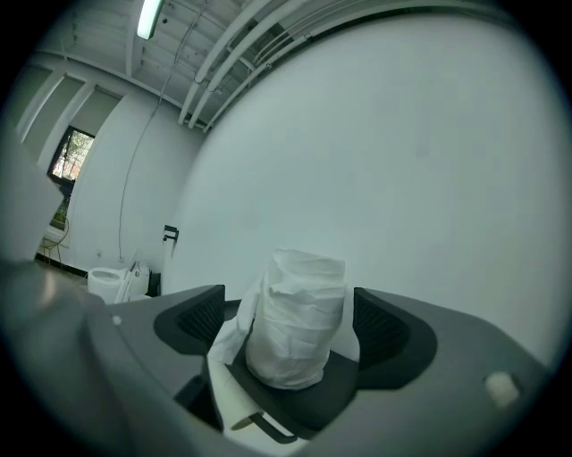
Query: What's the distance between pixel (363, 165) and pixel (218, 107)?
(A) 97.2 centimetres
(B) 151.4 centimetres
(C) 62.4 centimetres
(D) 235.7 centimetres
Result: D
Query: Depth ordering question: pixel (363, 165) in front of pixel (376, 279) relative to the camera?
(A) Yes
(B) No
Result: B
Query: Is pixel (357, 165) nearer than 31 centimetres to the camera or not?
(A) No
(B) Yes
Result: B
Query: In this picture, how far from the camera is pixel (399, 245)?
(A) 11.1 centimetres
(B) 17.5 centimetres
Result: A
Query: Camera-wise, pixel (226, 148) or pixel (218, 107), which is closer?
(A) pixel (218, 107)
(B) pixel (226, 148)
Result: B
